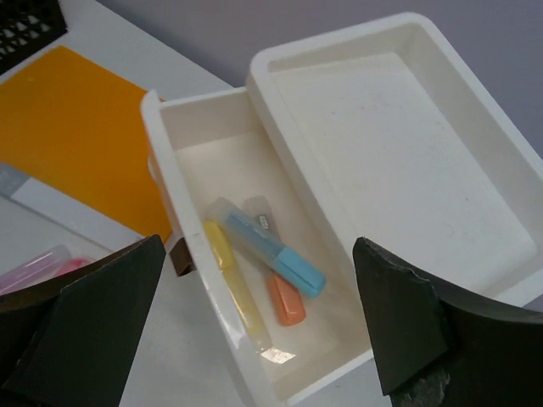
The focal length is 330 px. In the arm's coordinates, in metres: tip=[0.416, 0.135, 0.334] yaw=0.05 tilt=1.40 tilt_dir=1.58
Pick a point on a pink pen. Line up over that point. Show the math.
Pink pen: at (19, 277)
Where the gripper would land: (229, 293)
Gap right in the picture ≈ -0.221 m
Gap up in the picture ≈ 0.057 m
Picture right, in the arm's axes = (cos(yaw), sin(yaw)) = (cos(0.05), sin(0.05)) = (0.999, 0.050)
Picture up, in the arm's axes = (-sin(yaw), cos(yaw)) = (-0.050, 0.999)
Move = gap right × picture right + gap up × picture up = -0.221 × (0.999, 0.050) + 0.057 × (-0.050, 0.999) = (-0.224, 0.046) m
New position = tip + move = (0.416, 0.135) + (-0.224, 0.046) = (0.192, 0.181) m
Length of the move = √((-0.224)² + 0.046²) = 0.229 m
Lined up already (within 0.02 m)? 0.229 ≥ 0.02, so no
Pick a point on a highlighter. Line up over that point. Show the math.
Highlighter: at (240, 292)
Where the gripper would land: (229, 293)
Gap right in the picture ≈ 0.015 m
Gap up in the picture ≈ 0.013 m
Picture right, in the arm's axes = (cos(yaw), sin(yaw)) = (cos(0.05), sin(0.05)) = (0.999, 0.050)
Picture up, in the arm's axes = (-sin(yaw), cos(yaw)) = (-0.050, 0.999)
Move = gap right × picture right + gap up × picture up = 0.015 × (0.999, 0.050) + 0.013 × (-0.050, 0.999) = (0.014, 0.014) m
New position = tip + move = (0.416, 0.135) + (0.014, 0.014) = (0.430, 0.149) m
Length of the move = √(0.014² + 0.014²) = 0.01980 m
Lined up already (within 0.02 m)? 0.01980 < 0.02, so yes
